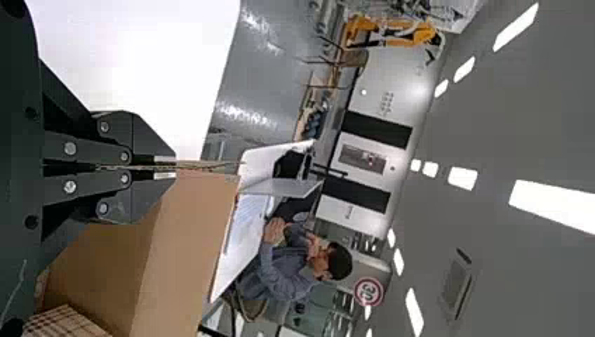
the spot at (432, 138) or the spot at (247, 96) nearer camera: the spot at (247, 96)
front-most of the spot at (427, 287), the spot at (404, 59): the spot at (427, 287)
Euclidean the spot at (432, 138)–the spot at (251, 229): 7.3m
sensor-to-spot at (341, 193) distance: 10.3m
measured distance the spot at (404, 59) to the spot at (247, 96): 8.3m
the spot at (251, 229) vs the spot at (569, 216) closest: the spot at (251, 229)
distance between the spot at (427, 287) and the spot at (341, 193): 5.7m
